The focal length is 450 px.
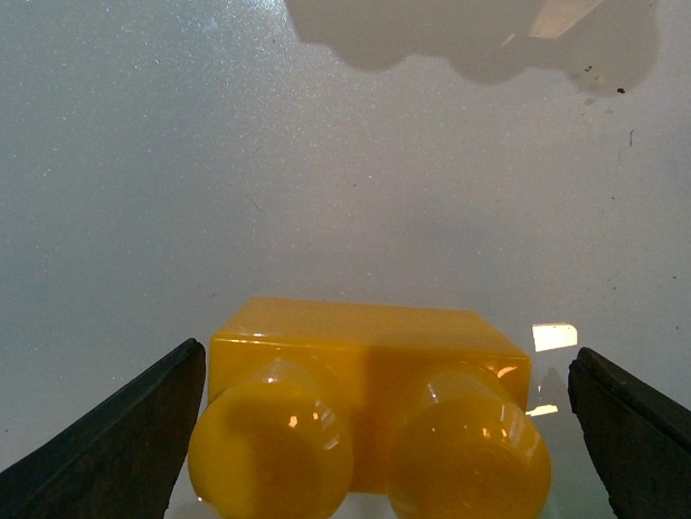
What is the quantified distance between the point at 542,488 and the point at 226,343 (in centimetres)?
5.7

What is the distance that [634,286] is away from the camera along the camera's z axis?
121 millimetres

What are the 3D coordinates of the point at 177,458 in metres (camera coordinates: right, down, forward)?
(-0.034, 0.040, 0.088)

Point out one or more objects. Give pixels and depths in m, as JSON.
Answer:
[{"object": "yellow block", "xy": [369, 365], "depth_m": 0.082}]

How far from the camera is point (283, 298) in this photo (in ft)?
0.399

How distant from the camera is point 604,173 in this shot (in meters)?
0.120

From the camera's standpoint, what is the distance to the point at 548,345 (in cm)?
12.3

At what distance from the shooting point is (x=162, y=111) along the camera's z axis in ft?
0.391

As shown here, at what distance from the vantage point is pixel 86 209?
4.77 inches

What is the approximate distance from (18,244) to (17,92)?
0.041 meters

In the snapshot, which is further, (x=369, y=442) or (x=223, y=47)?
(x=223, y=47)

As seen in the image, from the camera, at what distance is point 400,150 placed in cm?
11.9

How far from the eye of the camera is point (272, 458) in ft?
0.216

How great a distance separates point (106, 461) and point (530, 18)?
136 millimetres

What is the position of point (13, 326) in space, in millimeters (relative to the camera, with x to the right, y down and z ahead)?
(-93, 19, 123)

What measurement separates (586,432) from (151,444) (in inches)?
3.42

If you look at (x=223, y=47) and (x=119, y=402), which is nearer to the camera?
(x=119, y=402)
